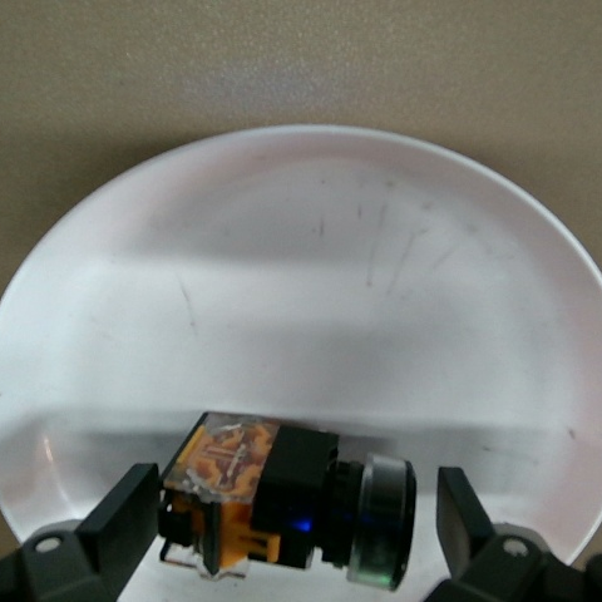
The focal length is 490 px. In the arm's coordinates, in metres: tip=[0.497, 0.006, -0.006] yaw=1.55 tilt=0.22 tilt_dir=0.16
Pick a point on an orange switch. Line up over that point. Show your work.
Orange switch: pixel (271, 503)
Going straight down, the gripper lands at: (303, 479)
Error right in the picture: about -0.007 m
Error up in the picture: about 0.020 m, after correcting for the viewing angle (in raw pixels, the point is below the landing spot)
Picture right, in the arm's axes = (cos(yaw), sin(yaw)) = (cos(1.55), sin(1.55)) = (0.021, 1.000)
Picture up, in the arm's axes = (-sin(yaw), cos(yaw)) = (-1.000, 0.021)
Move = error right * picture right + error up * picture up = -0.007 * (0.021, 1.000) + 0.020 * (-1.000, 0.021) = (-0.020, -0.007) m
New position = tip + move = (0.497, 0.006) + (-0.020, -0.007) = (0.477, -0.001) m
Length of the move = sqrt((-0.020)^2 + (-0.007)^2) = 0.021 m
Lined up before the move (within 0.02 m)? 0.021 >= 0.02, so no
